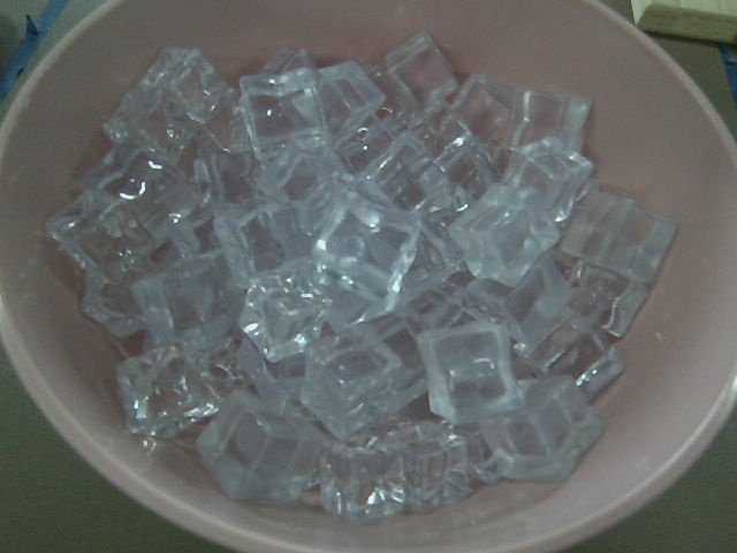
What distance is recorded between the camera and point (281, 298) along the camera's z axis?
0.511 ft

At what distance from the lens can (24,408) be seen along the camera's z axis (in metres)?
0.196

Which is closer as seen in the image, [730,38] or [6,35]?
[6,35]

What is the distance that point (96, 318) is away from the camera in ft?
0.493

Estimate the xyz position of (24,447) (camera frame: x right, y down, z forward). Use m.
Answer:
(-0.122, 0.060, 0.189)

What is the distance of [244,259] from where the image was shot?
0.533 feet

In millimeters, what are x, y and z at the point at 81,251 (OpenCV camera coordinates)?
(-80, -8, 149)

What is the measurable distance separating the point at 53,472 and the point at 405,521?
0.129m

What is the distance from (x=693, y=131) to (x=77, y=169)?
0.618 ft

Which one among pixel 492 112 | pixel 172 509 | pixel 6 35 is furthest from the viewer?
pixel 6 35

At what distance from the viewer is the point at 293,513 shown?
0.137 metres

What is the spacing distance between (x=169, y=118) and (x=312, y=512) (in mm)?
131

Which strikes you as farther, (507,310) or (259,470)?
(507,310)

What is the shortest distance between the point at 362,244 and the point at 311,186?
0.034 metres

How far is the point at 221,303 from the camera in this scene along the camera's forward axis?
0.514 ft

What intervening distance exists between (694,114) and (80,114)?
0.188 m

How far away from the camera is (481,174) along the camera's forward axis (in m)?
0.194

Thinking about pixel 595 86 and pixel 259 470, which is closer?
pixel 259 470

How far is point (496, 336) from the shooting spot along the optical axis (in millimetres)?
156

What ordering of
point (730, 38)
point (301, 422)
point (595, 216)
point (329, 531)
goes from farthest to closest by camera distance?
point (730, 38)
point (595, 216)
point (301, 422)
point (329, 531)

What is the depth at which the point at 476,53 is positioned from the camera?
21.0 centimetres

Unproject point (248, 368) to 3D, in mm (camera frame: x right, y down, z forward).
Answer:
(-34, 25, 153)

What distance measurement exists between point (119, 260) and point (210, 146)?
51 mm
